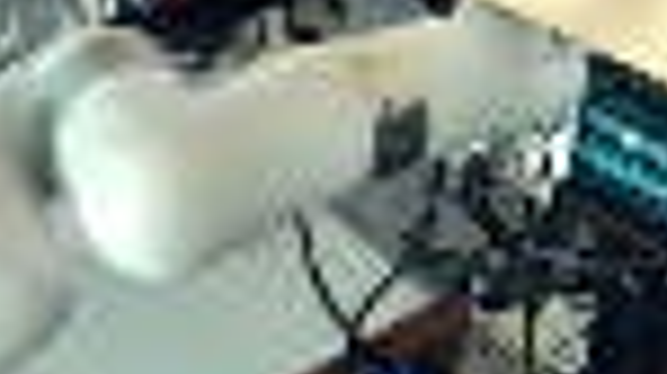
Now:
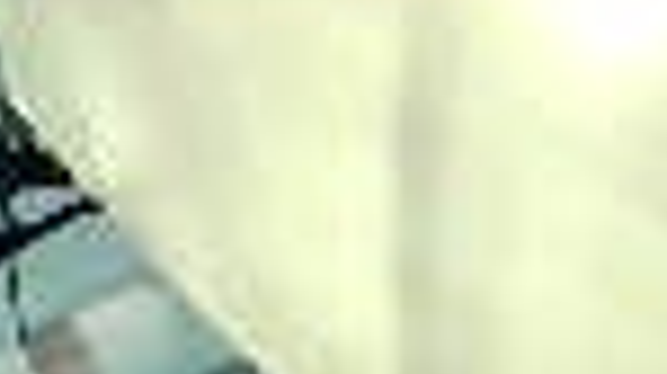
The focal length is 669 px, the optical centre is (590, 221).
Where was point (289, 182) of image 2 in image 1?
out of view
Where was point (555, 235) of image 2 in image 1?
out of view
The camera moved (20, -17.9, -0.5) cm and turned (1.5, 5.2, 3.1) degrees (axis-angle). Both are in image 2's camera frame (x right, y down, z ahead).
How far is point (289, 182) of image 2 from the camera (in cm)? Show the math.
Same point in image 1: out of view, so can't triangulate
Depth ≈ 29.1 cm
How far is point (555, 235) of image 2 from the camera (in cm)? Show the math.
Same point in image 1: out of view, so can't triangulate
Depth ≈ 21.1 cm
